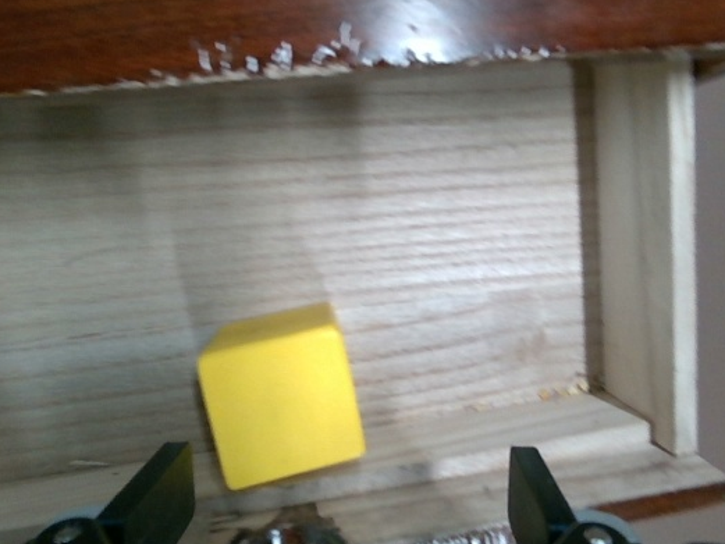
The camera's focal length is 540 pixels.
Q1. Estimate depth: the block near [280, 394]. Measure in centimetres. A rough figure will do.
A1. 19 cm or so.

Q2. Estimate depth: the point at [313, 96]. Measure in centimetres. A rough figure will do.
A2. 22 cm or so.

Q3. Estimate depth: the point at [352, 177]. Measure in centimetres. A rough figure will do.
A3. 23 cm or so.

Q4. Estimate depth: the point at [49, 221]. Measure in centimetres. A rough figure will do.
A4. 22 cm or so.

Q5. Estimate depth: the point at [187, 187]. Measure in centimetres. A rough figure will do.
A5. 22 cm or so.

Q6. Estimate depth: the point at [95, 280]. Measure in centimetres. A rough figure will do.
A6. 22 cm or so.

